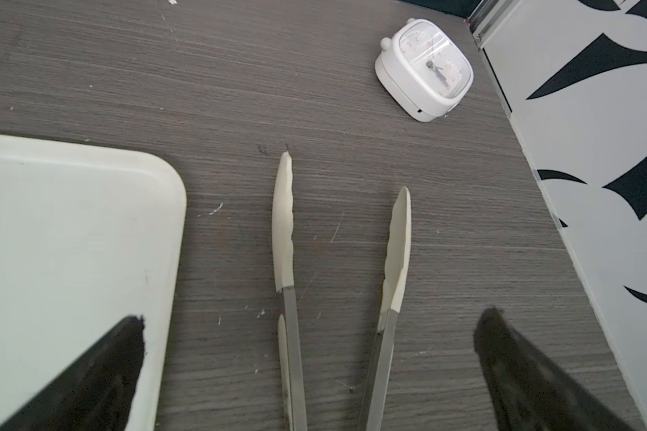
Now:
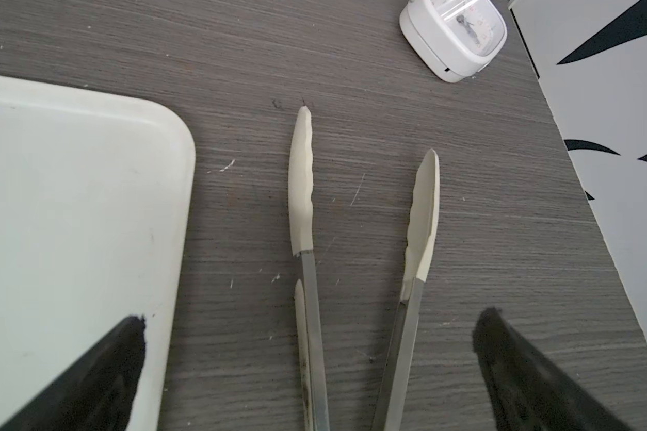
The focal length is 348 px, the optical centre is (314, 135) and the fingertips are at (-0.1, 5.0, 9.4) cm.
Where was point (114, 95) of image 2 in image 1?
[113, 148]
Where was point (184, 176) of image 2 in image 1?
[176, 221]
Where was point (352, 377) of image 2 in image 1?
[332, 407]
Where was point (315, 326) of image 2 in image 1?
[296, 356]
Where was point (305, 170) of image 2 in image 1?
[286, 212]
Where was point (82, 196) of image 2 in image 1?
[82, 243]
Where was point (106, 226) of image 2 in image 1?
[103, 270]
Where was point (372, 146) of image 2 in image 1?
[351, 185]
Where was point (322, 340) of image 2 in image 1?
[303, 370]
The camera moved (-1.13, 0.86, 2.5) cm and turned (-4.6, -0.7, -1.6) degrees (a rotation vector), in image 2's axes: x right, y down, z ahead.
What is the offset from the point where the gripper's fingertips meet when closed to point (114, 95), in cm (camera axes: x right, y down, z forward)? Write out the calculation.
Same point in image 1: (113, 148)
Lens distortion: small, but non-square pixels can throw off triangulation
Estimated depth ≈ 21.2 cm
Right of the camera ≈ -12.1 cm
Down from the camera ≈ -2.3 cm
From the fingertips = (right, down, depth) − fingertips = (-12.1, -2.3, 21.2) − (-0.1, 5.0, 9.4) = (-12.0, -7.3, 11.8) cm
Between the fingers? no
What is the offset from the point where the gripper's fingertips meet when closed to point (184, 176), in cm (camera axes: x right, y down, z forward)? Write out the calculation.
Same point in image 1: (176, 221)
Lens distortion: small, but non-square pixels can throw off triangulation
Estimated depth ≈ 20.7 cm
Right of the camera = (x − centre x) × depth / focal length = (184 − 314) × 20.7 / 348 = -7.7 cm
Down from the camera = (y − centre y) × depth / focal length = (176 − 135) × 20.7 / 348 = 2.4 cm
From the fingertips = (right, down, depth) − fingertips = (-7.7, 2.4, 20.7) − (-0.1, 5.0, 9.4) = (-7.6, -2.6, 11.3) cm
Between the fingers? no
